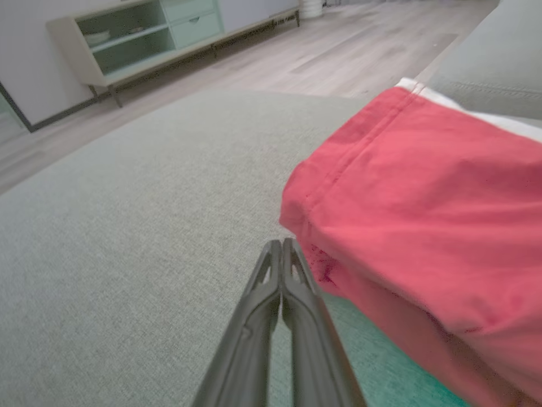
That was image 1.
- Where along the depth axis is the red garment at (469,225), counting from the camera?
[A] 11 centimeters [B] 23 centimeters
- [A]
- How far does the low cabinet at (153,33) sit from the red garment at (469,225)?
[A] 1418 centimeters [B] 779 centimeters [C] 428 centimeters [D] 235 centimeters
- [D]
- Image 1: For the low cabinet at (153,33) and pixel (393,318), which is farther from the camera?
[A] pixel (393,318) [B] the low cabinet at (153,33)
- [B]
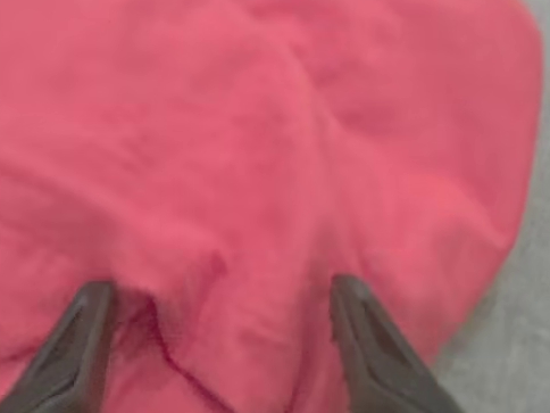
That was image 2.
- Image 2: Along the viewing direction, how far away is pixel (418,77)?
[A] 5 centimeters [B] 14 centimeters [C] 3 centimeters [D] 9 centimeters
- [B]
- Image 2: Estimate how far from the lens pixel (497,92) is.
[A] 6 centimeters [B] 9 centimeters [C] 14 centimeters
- [C]
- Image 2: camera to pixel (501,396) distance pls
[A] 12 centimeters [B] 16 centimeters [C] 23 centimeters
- [A]
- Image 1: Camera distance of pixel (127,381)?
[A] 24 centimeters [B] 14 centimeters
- [B]
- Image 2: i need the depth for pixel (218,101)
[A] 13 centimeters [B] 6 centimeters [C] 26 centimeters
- [A]
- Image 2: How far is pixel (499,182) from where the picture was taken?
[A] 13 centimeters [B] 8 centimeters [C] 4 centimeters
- [A]
